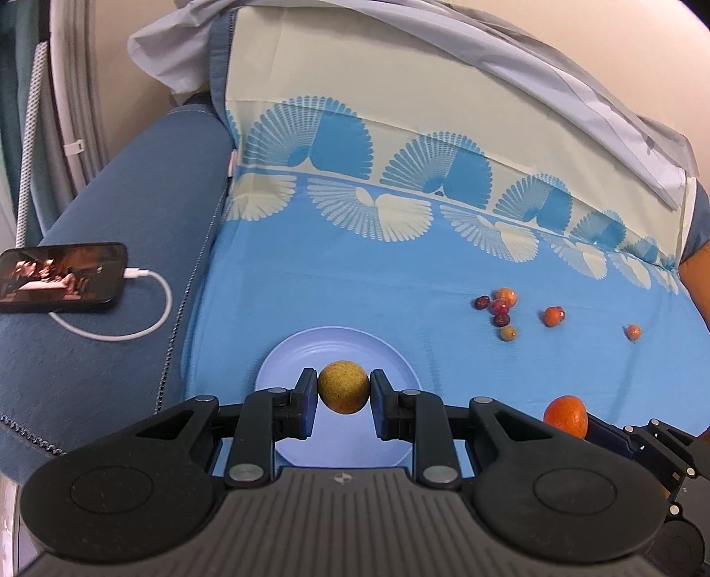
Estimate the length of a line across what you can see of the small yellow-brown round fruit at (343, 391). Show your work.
Physical size ~ 2.3 cm
Edge pixels: (343, 360), (343, 414)
Apparent size = 414 - 360 = 54 px
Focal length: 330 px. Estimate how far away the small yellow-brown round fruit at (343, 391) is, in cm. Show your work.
Distance = focal length * physical size / apparent size = 330 * 2.3 / 54 = 14.1 cm
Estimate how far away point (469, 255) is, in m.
0.637
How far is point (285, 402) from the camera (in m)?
0.103
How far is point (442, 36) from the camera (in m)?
0.472
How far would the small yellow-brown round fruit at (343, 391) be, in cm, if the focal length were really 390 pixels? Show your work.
Distance = focal length * physical size / apparent size = 390 * 2.3 / 54 = 16.6 cm
